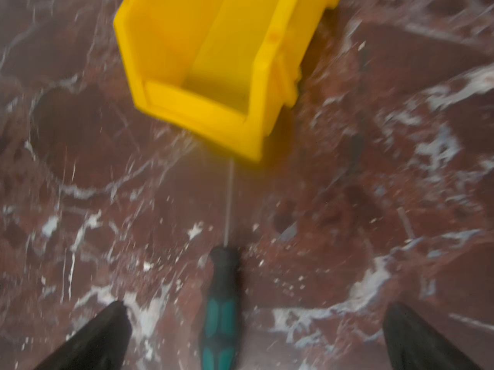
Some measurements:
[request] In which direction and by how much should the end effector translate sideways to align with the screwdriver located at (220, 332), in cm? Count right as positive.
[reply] -2.4
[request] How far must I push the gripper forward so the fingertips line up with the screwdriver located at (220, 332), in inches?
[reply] 1.8
